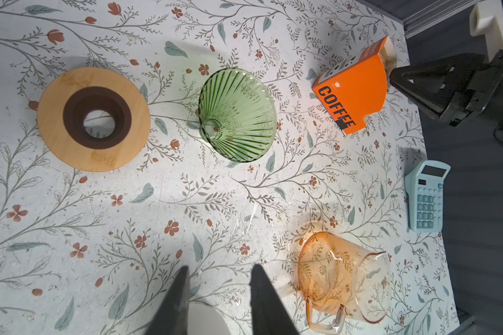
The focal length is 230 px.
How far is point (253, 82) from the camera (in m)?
0.260
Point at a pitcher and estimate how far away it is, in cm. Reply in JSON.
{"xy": [345, 276], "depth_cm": 29.9}
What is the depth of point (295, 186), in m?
0.364
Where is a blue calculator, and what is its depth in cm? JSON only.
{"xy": [424, 181], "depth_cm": 49.8}
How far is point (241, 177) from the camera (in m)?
0.322
